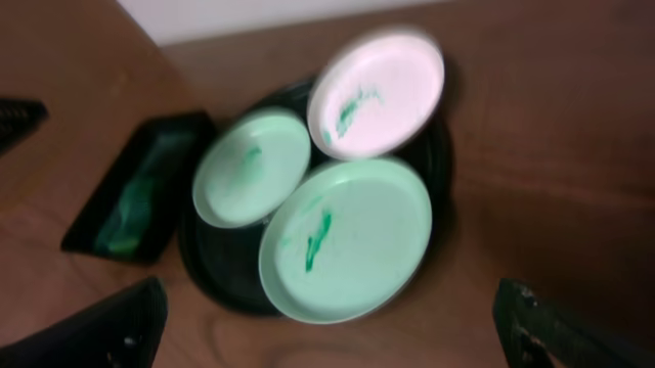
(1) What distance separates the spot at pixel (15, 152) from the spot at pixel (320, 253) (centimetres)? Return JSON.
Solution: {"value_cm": 82.7}
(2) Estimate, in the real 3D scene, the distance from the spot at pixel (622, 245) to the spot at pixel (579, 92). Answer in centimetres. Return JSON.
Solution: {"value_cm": 16.3}
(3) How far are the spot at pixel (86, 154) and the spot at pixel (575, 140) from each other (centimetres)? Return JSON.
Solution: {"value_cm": 89.3}
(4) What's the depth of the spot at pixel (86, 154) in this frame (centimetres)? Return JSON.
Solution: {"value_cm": 74.8}
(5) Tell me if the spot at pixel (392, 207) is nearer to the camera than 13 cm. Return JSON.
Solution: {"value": false}
